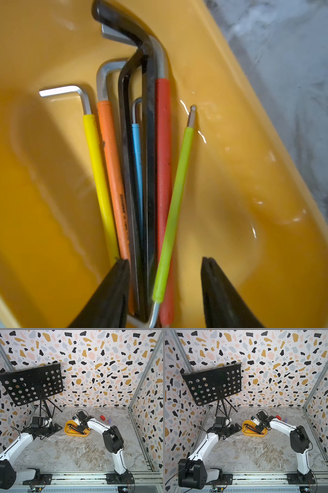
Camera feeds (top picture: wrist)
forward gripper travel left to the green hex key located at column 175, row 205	0.05 metres
